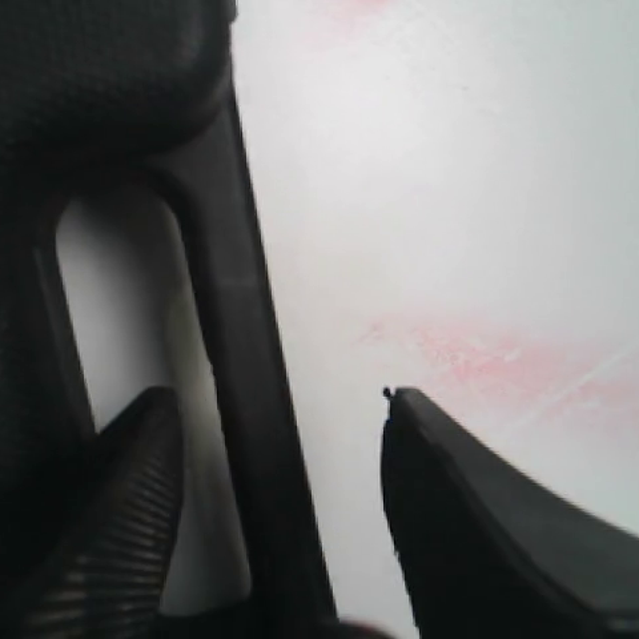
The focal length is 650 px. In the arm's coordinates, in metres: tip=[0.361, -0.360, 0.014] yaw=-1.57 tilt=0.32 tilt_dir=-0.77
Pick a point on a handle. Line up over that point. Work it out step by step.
Handle: pixel (249, 340)
Where the gripper would land: (282, 464)
Gap right in the image ≈ -0.007 m
Gap up in the image ≈ 0.024 m
Image right, in the arm's axes = (cos(yaw), sin(yaw)) = (cos(-1.57), sin(-1.57)) = (0.001, -1.000)
Image up, in the arm's axes = (-sin(yaw), cos(yaw)) = (1.000, 0.001)
Move = gap right * image right + gap up * image up = -0.007 * (0.001, -1.000) + 0.024 * (1.000, 0.001) = (0.024, 0.007) m
Goal = tip + move = (0.361, -0.360) + (0.024, 0.007) = (0.385, -0.353) m
Length of the move = sqrt(0.024^2 + 0.007^2) = 0.025 m
Already lined up (within 0.02 m)? 0.025 >= 0.02, so no
